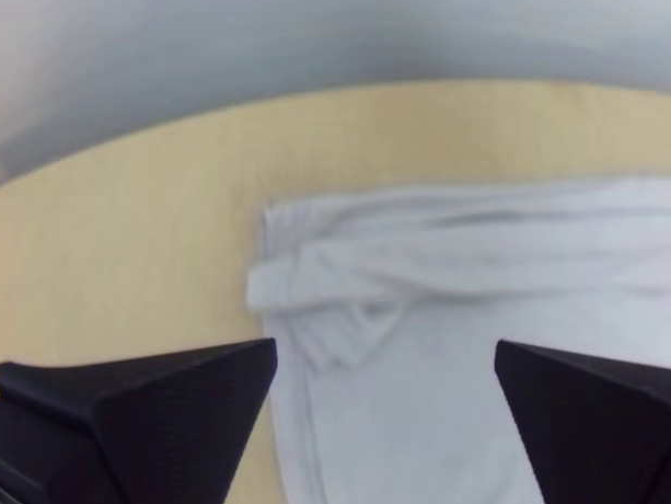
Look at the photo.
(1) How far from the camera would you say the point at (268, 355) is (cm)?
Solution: Looks like 10.5 centimeters.
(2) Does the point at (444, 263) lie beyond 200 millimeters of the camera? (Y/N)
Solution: Y
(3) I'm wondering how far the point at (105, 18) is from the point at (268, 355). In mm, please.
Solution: approx 337 millimeters
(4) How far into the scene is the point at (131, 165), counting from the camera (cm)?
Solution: 24.2 centimeters.
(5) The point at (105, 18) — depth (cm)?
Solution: It's roughly 24.5 centimeters from the lens.
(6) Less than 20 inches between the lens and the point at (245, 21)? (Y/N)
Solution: Y
